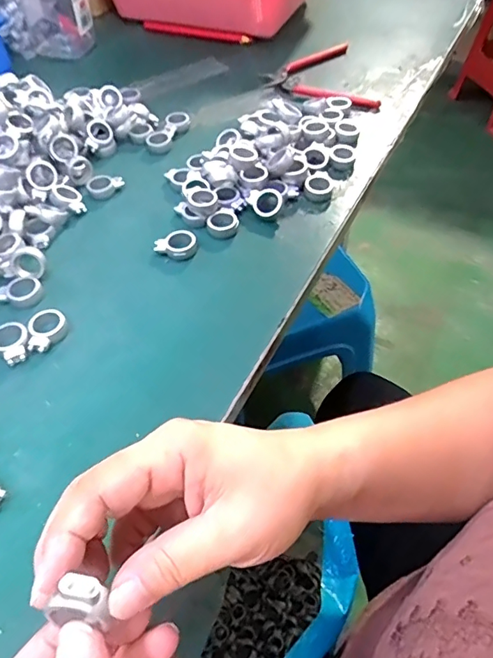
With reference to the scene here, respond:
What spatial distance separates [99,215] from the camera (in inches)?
17.04

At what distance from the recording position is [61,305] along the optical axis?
364 mm

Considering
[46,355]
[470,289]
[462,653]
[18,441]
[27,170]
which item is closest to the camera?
[462,653]

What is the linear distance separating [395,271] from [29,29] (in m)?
1.058

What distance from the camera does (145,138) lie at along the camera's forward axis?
49.8 centimetres

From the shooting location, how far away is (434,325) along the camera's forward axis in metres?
1.259

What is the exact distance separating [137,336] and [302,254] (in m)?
0.148

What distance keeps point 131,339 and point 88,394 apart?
0.049m

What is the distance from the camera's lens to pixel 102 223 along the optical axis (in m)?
0.426

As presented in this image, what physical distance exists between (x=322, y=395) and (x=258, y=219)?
0.785 m

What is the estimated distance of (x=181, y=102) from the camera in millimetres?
547

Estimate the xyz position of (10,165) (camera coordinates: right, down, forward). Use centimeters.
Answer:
(-20.4, -14.1, 41.8)

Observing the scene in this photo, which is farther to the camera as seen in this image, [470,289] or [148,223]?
[470,289]

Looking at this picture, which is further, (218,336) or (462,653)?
(218,336)

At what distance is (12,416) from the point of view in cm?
31.0

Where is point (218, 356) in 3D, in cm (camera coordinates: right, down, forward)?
(-2.0, 1.9, 34.0)

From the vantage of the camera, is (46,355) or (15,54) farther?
(15,54)

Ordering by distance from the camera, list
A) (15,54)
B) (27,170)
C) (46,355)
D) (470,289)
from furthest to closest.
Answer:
1. (470,289)
2. (15,54)
3. (27,170)
4. (46,355)

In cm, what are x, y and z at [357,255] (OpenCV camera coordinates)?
(33.3, -22.0, 144.5)

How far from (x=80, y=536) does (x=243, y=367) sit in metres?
0.172

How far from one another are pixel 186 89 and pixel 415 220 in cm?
111.8

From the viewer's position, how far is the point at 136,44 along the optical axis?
63.7 cm

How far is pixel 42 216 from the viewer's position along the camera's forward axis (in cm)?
41.0
